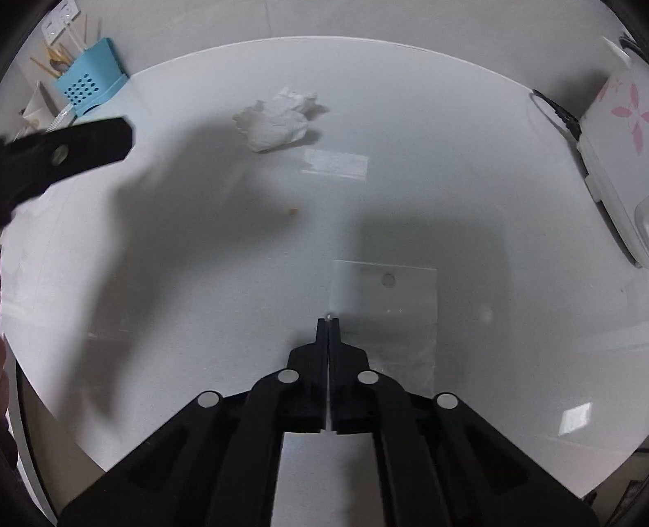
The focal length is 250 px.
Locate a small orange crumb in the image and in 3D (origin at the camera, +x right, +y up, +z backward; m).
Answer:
(292,210), at (-0.020, 0.033, -0.155)

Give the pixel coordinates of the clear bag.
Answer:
(389, 309)

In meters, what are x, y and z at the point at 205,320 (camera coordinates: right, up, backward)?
(-0.070, -0.033, -0.134)

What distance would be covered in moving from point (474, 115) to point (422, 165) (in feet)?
0.368

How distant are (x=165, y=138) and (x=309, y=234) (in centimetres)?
18.8

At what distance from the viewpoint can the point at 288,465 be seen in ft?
0.345

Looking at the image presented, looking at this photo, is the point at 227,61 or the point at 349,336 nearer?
the point at 349,336

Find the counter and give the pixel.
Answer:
(446, 195)

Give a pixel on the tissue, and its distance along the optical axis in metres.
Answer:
(277,121), 0.158 metres

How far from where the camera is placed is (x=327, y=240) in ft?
0.482

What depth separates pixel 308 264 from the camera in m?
0.142

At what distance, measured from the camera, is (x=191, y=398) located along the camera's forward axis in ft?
0.389

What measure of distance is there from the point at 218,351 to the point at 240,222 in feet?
0.261

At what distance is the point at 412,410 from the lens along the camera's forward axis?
6.1 centimetres

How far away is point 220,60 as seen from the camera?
244 mm

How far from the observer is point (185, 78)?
0.237 meters

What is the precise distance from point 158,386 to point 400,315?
0.507ft

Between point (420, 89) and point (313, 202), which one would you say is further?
point (420, 89)

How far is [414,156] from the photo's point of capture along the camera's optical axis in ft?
0.548

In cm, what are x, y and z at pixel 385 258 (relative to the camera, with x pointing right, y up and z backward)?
(3.4, 0.3, -14.2)

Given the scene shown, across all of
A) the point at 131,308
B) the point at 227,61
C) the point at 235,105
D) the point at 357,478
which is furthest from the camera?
the point at 227,61
